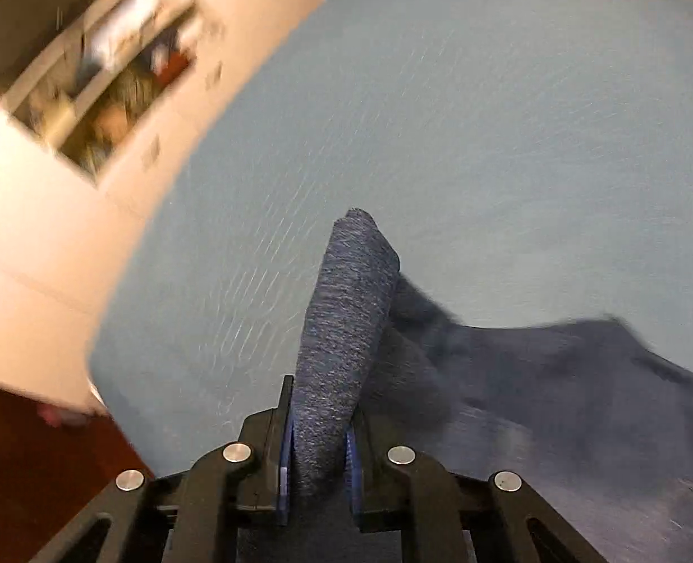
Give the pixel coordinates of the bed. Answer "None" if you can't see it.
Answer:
(485,127)
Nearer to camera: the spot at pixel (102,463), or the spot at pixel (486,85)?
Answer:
the spot at pixel (486,85)
